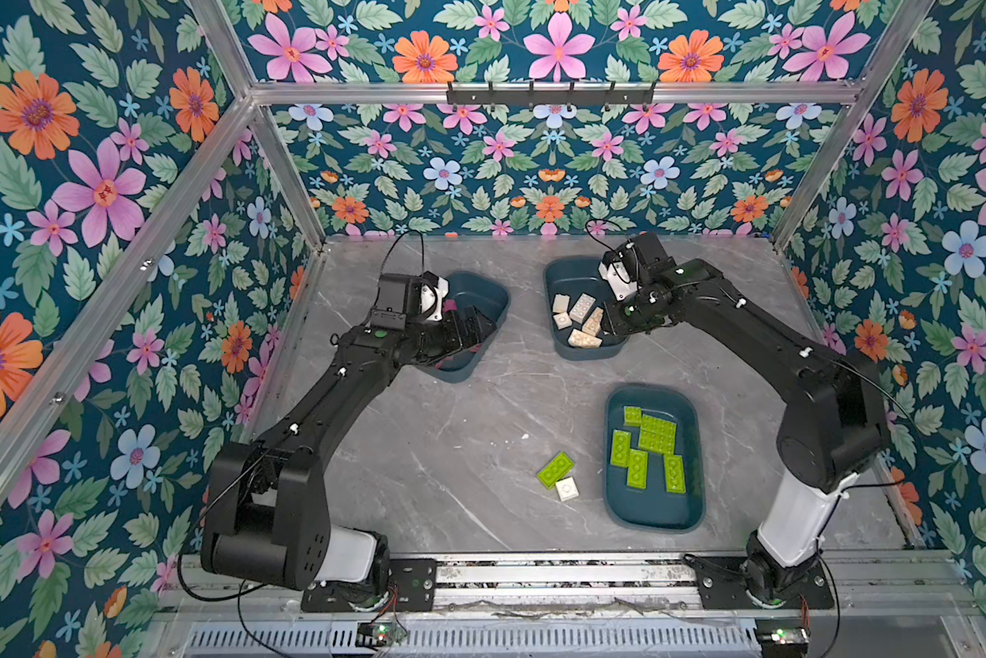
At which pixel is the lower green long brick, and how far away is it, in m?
(561, 463), 0.870 m
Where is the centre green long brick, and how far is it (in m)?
(621, 447), 0.884 m
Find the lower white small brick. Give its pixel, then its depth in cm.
(566, 489), 83.7 cm
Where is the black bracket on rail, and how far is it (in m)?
(531, 98), 0.933 m
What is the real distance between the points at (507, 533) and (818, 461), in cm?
50.9
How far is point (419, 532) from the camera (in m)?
0.804
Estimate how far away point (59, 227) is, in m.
0.591
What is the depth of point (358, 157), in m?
1.070
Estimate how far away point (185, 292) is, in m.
0.803
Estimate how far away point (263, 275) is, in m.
1.046
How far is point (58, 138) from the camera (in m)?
0.590
